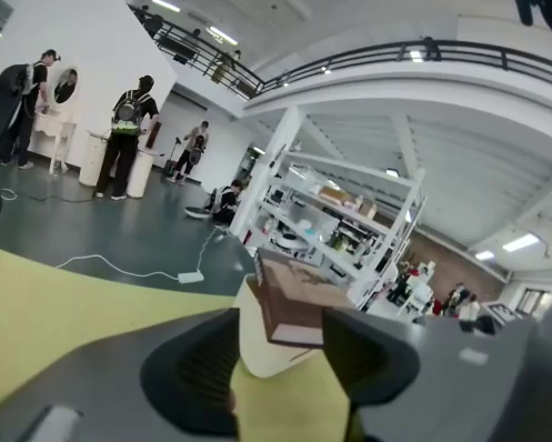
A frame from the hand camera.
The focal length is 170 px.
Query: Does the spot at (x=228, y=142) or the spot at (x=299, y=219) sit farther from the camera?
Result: The spot at (x=228, y=142).
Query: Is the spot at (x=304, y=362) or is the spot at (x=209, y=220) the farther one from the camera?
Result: The spot at (x=209, y=220).
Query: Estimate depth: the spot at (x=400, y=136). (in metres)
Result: 1.76 m.
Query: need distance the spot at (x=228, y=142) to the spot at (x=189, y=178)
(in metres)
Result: 1.71 m.
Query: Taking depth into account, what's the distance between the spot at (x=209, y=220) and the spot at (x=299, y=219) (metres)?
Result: 1.74 m.
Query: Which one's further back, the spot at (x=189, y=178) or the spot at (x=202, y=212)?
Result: The spot at (x=189, y=178).
